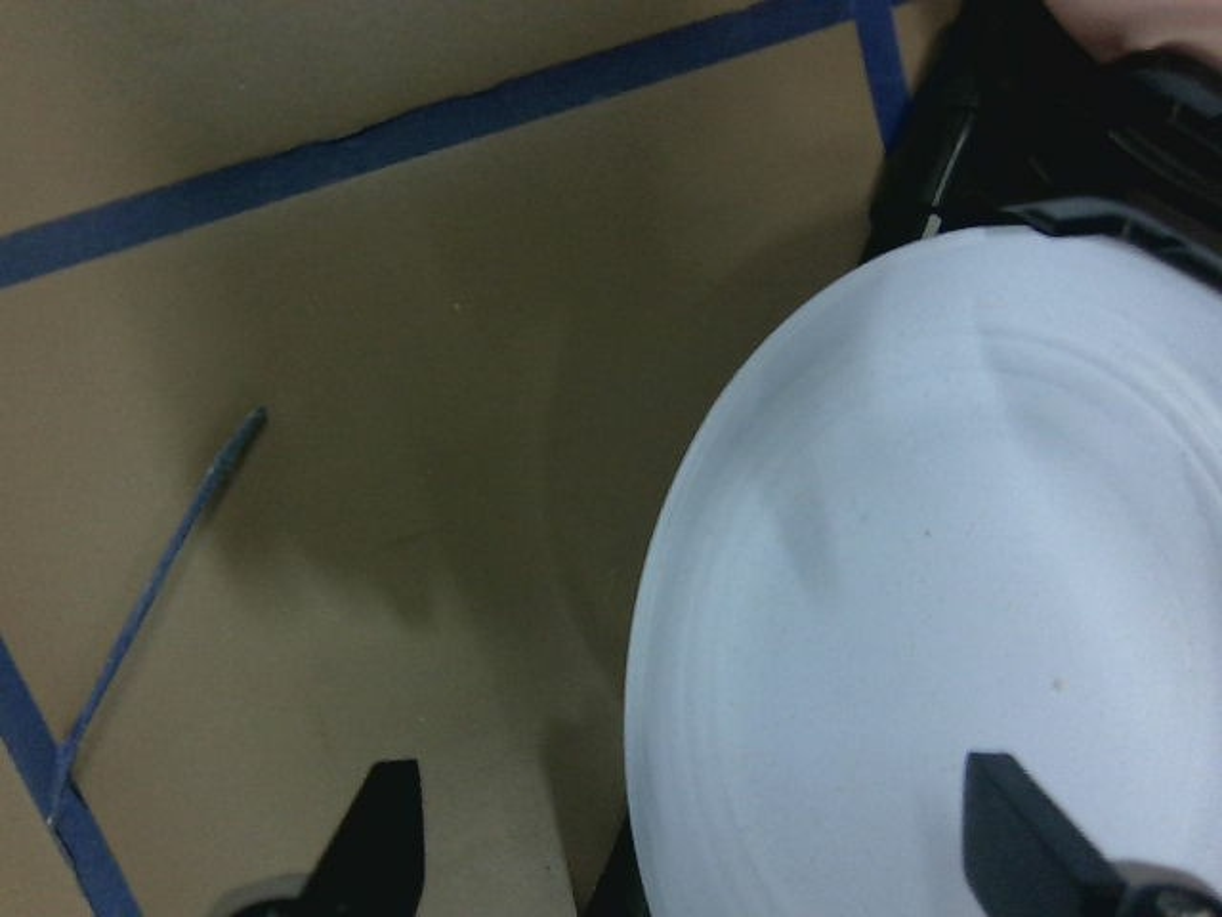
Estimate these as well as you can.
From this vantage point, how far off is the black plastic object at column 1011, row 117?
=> 19.0 centimeters
